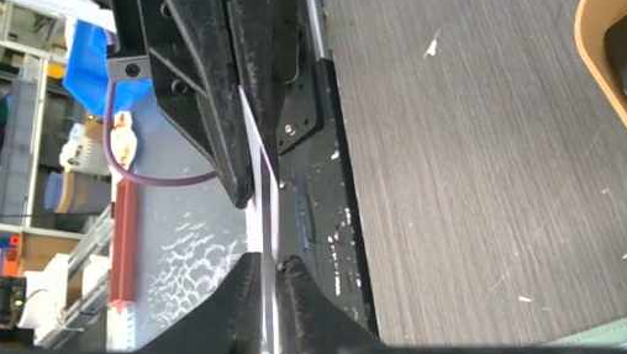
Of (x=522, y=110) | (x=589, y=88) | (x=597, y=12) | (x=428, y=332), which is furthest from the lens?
(x=428, y=332)

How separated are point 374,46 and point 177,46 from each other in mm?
281

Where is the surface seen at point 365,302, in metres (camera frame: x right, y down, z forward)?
(0.039, 0.095, 0.402)

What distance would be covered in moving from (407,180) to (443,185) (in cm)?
3.3

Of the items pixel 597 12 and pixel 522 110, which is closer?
pixel 597 12

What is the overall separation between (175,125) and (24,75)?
4357 millimetres

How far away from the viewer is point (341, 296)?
1.383 ft

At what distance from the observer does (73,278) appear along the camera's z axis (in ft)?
3.262

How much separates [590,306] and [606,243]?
0.033 m

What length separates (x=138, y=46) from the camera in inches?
8.39

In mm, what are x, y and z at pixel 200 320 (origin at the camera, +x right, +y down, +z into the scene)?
(-20, 25, 93)

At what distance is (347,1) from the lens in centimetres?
49.1

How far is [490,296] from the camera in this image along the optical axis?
319mm

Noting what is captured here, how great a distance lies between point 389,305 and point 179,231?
1.229 ft

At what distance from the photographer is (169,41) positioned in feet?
0.633

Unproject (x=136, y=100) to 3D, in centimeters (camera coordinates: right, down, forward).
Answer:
(-30.8, -13.2, 91.3)

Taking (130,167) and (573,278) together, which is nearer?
(573,278)

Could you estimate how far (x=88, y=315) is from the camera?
0.913 m

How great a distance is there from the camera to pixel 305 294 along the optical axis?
108 mm

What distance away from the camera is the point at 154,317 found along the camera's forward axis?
0.691 m

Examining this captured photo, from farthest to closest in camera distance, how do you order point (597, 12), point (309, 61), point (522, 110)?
point (309, 61) > point (522, 110) > point (597, 12)

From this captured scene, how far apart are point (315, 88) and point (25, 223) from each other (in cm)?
361.1

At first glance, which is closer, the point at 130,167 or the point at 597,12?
the point at 597,12
